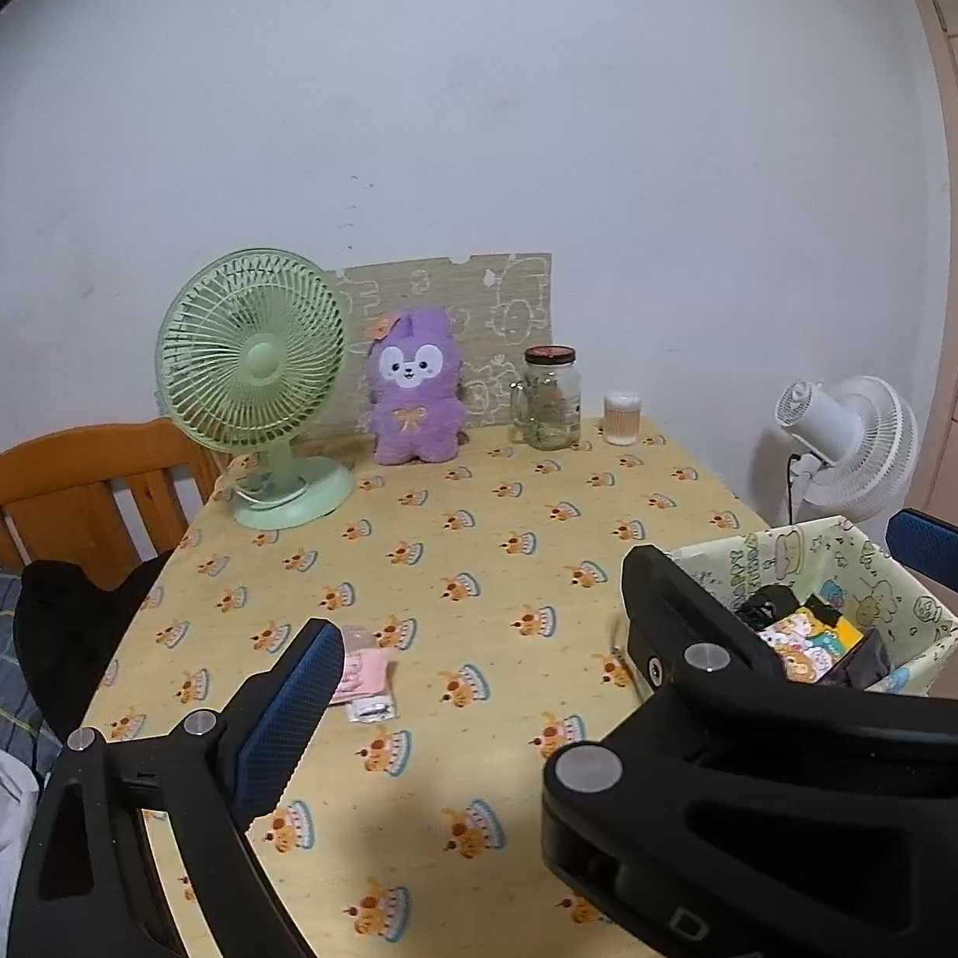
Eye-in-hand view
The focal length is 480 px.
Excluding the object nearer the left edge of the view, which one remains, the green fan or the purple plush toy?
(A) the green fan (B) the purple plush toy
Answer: B
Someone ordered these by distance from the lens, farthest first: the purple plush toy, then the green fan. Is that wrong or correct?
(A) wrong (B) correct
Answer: B
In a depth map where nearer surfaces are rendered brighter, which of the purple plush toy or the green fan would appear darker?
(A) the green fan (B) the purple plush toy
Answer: B
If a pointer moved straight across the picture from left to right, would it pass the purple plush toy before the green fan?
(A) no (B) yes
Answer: A
